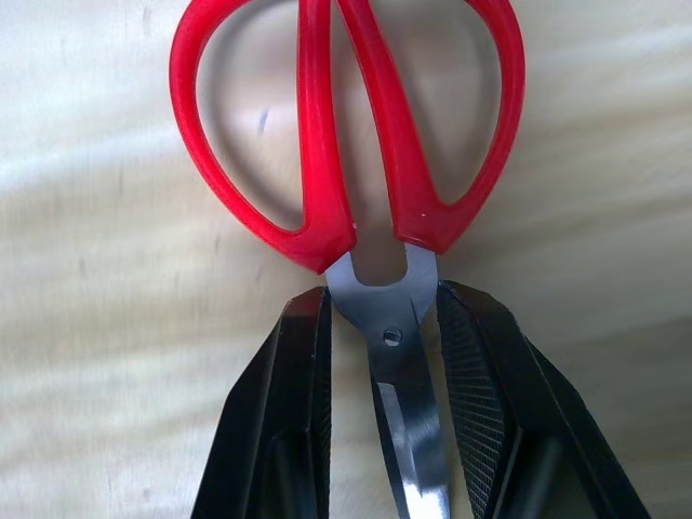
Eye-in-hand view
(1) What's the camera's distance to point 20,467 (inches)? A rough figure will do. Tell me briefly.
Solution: Point 20,467 sits 4 inches from the camera.
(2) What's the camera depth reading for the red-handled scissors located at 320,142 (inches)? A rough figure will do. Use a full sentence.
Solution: The range from the camera to the red-handled scissors located at 320,142 is 4 inches.
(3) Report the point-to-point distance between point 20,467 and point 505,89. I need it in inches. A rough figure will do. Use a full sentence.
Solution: A straight line from point 20,467 to point 505,89 would be 6 inches long.
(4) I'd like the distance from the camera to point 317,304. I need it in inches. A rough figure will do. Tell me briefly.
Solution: In camera coordinates, point 317,304 has a depth of 3 inches.
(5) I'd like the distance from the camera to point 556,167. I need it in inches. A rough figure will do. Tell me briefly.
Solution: The camera sees point 556,167 at a depth of 4 inches.
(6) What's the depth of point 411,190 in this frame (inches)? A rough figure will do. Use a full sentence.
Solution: The distance between the camera and point 411,190 comes out to 4 inches.
